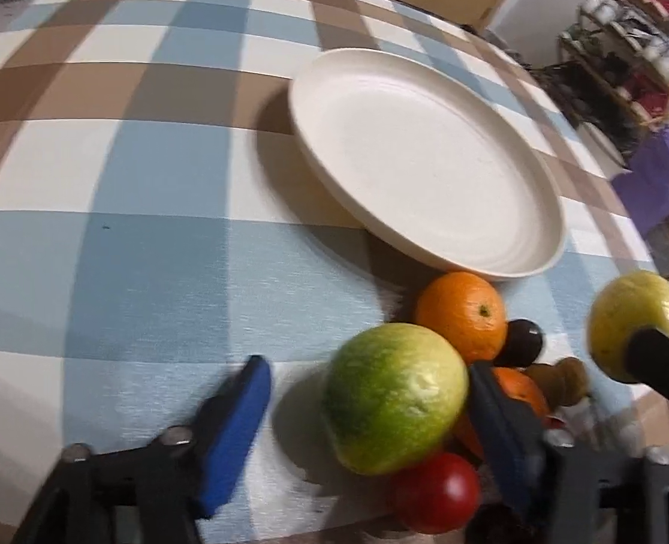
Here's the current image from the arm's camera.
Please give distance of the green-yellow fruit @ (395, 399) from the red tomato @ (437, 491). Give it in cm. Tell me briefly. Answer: Close to 4.0 cm.
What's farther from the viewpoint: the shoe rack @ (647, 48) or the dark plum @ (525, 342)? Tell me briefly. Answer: The shoe rack is further.
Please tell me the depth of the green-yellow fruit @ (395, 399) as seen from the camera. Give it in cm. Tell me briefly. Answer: About 9.4 cm.
